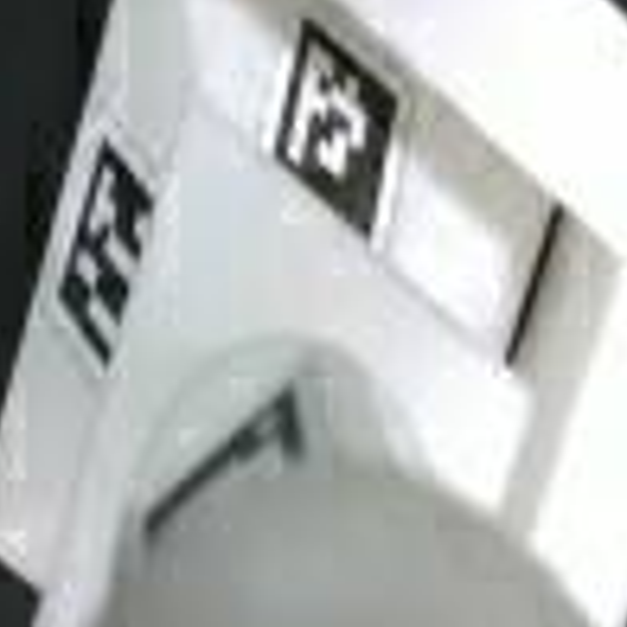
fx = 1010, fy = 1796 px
how far point 124,105 from point 92,137
Give it in centimeters.
0.8 cm
What's the camera depth reading for point 92,137?
A: 18.6 cm
B: 33.3 cm
A
distance camera point 259,188
A: 13.9 cm
B: 8.7 cm
C: 22.2 cm
D: 35.6 cm
A
Distance of point 92,99 from the lens?
A: 29.2 cm
B: 45.6 cm
C: 18.7 cm
C
What's the camera-distance offset of point 124,105 beyond point 412,380?
A: 3.8 cm
B: 1.3 cm
C: 2.2 cm
A
Please report the distance between the lens and point 291,143.
A: 12.2 cm
B: 8.0 cm
C: 18.5 cm
D: 5.3 cm
C
Give the depth of point 137,73 relative to the camera.
A: 18.2 cm
B: 34.6 cm
C: 9.5 cm
D: 66.0 cm
A
What distance is there between point 291,143 and point 137,73?
A: 1.5 cm
B: 2.9 cm
C: 0.8 cm
D: 0.4 cm
B
